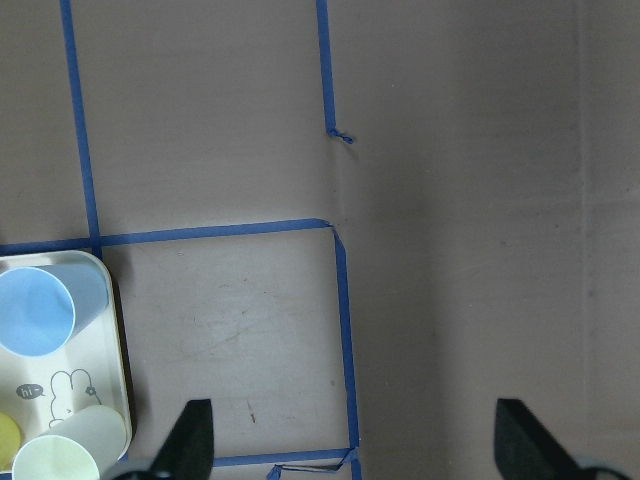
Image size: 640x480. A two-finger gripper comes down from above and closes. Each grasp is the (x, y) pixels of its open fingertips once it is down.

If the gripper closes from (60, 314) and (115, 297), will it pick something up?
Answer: Yes

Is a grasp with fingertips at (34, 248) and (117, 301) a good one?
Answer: No

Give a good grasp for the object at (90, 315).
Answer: [[60, 250], [103, 326]]

